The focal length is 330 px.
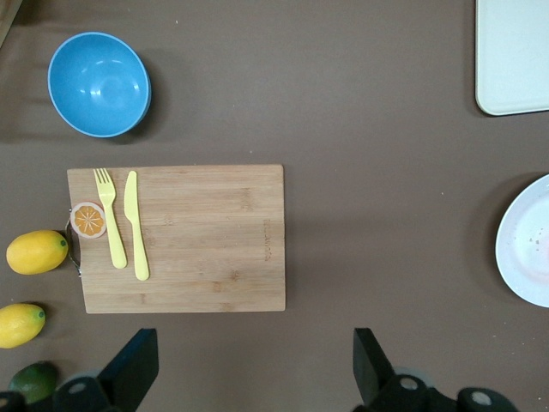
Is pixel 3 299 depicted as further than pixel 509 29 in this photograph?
Yes

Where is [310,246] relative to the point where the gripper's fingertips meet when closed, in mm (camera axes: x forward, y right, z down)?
(377, 65, -2)

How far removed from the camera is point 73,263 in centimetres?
54.6

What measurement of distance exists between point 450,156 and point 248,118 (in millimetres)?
321

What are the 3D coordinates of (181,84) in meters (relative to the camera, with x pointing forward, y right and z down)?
(0.497, -0.144, -0.188)

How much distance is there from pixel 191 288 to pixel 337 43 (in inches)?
17.39

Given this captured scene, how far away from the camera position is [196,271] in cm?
53.6

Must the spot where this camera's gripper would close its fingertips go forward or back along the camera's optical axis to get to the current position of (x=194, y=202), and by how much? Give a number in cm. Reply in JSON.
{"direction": "forward", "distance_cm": 35.1}

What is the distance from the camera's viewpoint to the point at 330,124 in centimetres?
50.8

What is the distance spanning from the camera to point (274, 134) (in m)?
0.510

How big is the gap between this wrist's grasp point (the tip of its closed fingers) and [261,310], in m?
0.397

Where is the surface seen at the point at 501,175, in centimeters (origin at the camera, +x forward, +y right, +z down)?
(52.3, 35.6, -5.4)

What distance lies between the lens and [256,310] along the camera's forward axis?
1.796ft

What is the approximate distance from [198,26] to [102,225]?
33.5cm

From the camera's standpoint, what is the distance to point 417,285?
55.4 cm

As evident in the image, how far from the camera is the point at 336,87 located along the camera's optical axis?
49.8 centimetres

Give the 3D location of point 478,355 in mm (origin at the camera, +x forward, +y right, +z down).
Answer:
(578, 352, 256)

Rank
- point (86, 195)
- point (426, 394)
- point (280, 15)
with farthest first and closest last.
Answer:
point (86, 195) → point (280, 15) → point (426, 394)

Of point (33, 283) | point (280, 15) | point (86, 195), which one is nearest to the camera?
point (280, 15)

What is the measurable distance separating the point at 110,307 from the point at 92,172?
223 mm

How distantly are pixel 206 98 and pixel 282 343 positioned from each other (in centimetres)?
42.2

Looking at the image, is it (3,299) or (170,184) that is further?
(3,299)

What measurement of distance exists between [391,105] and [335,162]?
120 millimetres

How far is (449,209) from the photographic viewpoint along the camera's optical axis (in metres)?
0.532

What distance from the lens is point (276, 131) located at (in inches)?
20.05

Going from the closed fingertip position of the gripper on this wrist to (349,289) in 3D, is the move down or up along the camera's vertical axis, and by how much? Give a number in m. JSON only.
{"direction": "down", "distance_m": 0.071}
